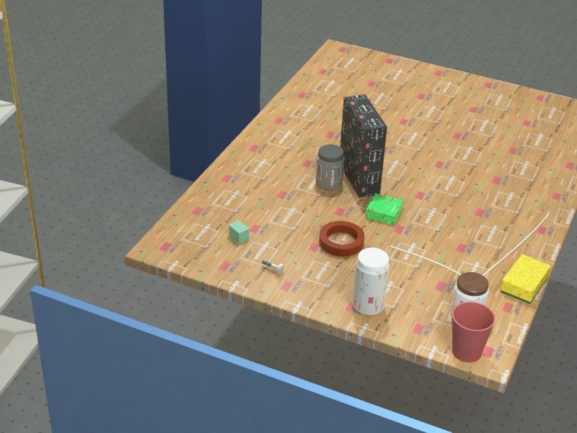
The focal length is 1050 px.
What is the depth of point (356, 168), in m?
2.682
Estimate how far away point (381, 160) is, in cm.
265.0
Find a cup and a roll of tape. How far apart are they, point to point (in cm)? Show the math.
Cup: pixel (471, 330), depth ≈ 216.6 cm
Roll of tape: pixel (339, 247), depth ≈ 249.7 cm
Gap in the image plane ≈ 30.2 cm
Depth gap = 249.7 - 216.6 = 33.1 cm
Straight-line distance = √(gap in the image plane² + depth gap²) = √(30.2² + 33.1²) = 44.8 cm
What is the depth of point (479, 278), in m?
2.311
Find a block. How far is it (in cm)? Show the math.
Location: (239, 232)
Edges: (229, 224), (248, 239)
Apparent span = √((248 - 229)² + (239 - 224)²) = 24 px
Actual span ≈ 5.8 cm
Distance from the camera = focal length × actual span / apparent span = 1050 × 5.8 / 24 = 253.8 cm
